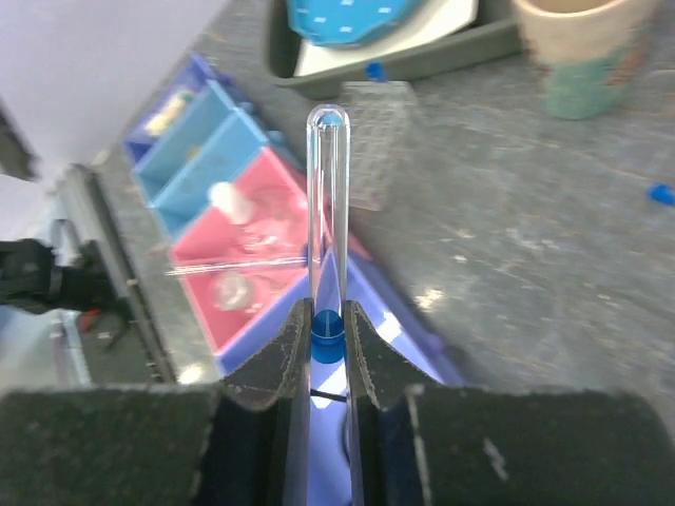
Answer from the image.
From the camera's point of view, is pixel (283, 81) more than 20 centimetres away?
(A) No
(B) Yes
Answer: (B) Yes
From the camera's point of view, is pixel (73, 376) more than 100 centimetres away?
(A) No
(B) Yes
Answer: (A) No
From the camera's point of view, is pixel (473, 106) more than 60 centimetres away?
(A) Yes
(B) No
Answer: (B) No
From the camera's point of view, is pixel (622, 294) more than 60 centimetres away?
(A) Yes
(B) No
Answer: (B) No
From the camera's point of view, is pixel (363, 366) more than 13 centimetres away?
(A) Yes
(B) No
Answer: (B) No
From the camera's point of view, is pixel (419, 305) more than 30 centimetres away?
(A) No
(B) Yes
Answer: (B) Yes
